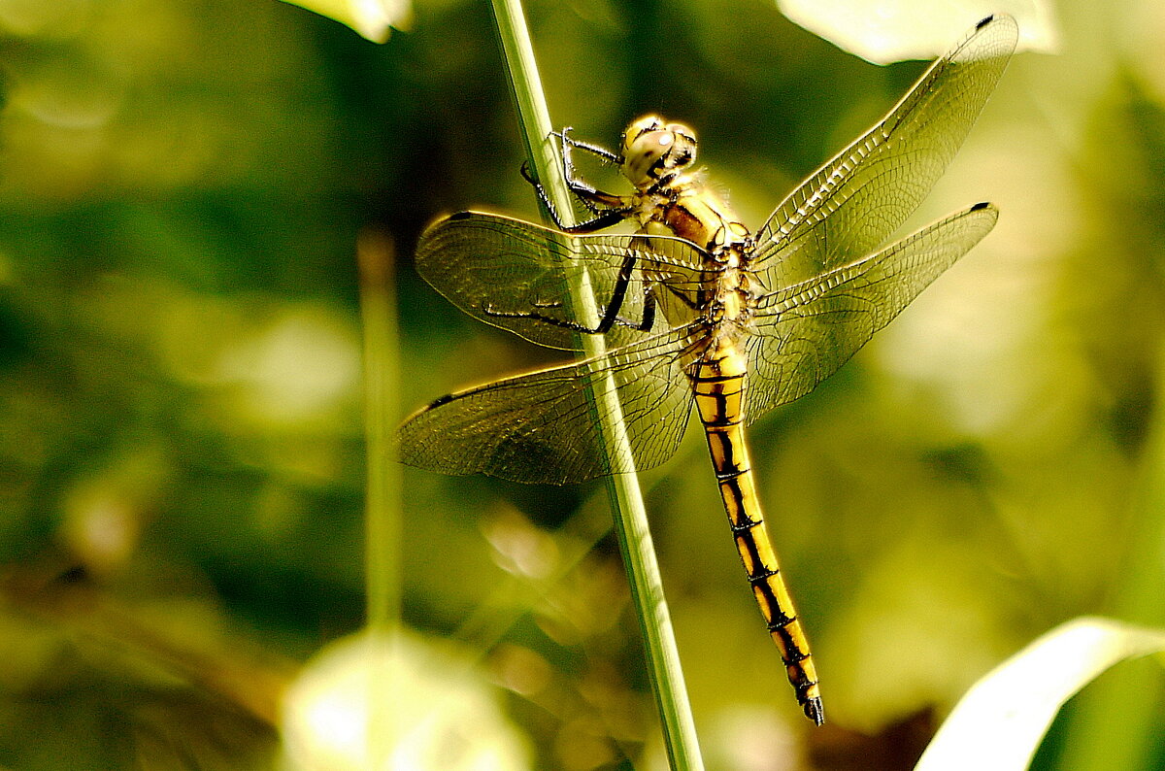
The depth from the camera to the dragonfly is 0.080 meters.
